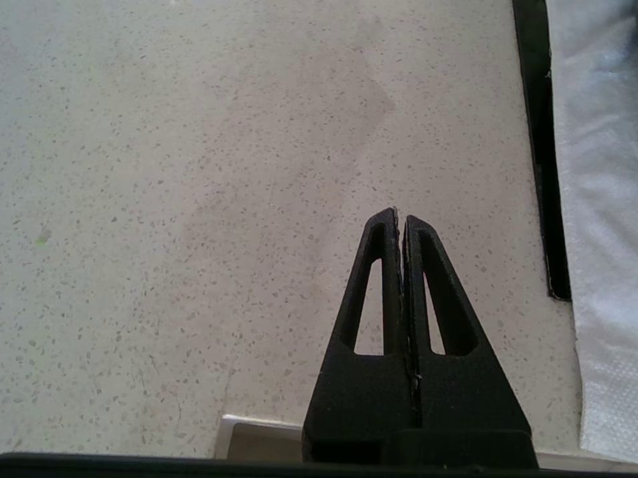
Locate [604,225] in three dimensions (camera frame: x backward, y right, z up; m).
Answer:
(-0.324, 0.225, 0.011)

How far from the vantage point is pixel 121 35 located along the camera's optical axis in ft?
1.542

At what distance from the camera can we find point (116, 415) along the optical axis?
284 millimetres

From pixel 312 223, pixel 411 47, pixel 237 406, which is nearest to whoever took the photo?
pixel 237 406

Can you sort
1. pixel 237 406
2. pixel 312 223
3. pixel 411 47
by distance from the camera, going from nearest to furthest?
pixel 237 406 < pixel 312 223 < pixel 411 47

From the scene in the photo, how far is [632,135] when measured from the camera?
35.8 centimetres

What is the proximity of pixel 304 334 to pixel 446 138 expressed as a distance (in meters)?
0.219

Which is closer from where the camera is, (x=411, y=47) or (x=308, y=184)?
(x=308, y=184)

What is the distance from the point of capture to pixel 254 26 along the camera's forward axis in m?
0.475

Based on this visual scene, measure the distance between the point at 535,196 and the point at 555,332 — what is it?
11.8 cm

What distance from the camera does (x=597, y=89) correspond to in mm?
389

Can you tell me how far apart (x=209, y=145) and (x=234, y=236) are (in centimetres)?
9.8

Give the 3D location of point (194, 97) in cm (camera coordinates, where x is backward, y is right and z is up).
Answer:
(-42.0, -11.6, 13.3)

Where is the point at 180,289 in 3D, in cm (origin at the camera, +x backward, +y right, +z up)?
(-32.3, -10.0, -3.7)

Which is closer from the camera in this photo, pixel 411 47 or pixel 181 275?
pixel 181 275

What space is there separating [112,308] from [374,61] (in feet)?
1.093

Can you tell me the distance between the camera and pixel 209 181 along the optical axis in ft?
1.212

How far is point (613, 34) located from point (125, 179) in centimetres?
48.3

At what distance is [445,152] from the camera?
1.242ft

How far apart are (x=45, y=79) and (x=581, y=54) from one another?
52.9 cm

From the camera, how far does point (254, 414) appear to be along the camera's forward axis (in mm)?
279

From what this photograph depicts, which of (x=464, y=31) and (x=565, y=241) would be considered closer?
(x=565, y=241)

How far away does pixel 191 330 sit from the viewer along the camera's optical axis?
1.010 feet
